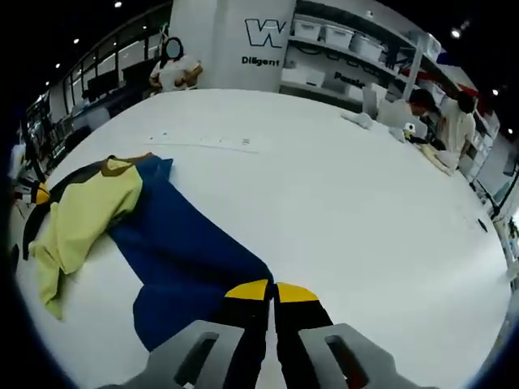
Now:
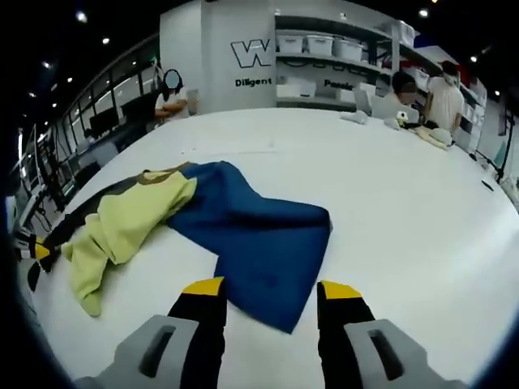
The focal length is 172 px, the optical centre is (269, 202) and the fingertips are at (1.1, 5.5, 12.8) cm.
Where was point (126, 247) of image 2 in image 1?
[73, 256]
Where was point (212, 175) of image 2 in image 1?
[157, 181]
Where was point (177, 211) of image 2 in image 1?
[119, 221]
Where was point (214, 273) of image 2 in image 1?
[133, 304]
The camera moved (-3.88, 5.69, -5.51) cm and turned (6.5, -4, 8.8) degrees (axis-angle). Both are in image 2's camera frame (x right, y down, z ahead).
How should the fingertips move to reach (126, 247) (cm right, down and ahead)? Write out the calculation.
In image 1: (73, 256)
Lens distortion: too large to triangulate
Estimated depth: about 15.8 cm
Right of the camera: about -18.4 cm
Down from the camera: about 5.7 cm
From the fingertips = (right, down, depth) - fingertips = (-18.4, 5.7, 15.8) - (1.1, 5.5, 12.8) = (-19.5, 0.2, 3.0) cm
Would closing now pinch that exact spot? no
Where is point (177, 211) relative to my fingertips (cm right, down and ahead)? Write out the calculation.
In image 1: (119, 221)
Lens distortion: too large to triangulate
Estimated depth: about 21.3 cm
Right of the camera: about -12.7 cm
Down from the camera: about 1.1 cm
From the fingertips = (right, down, depth) - fingertips = (-12.7, 1.1, 21.3) - (1.1, 5.5, 12.8) = (-13.8, -4.4, 8.5) cm
Would closing now pinch that exact spot? no
